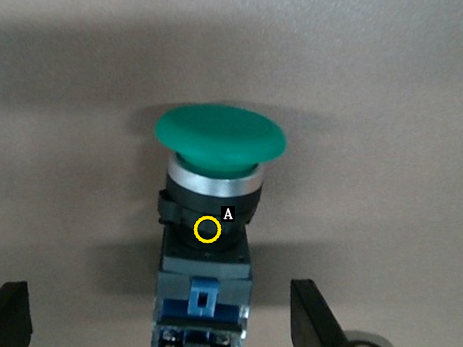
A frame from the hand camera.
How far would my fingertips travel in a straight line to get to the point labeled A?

4.7 centimetres

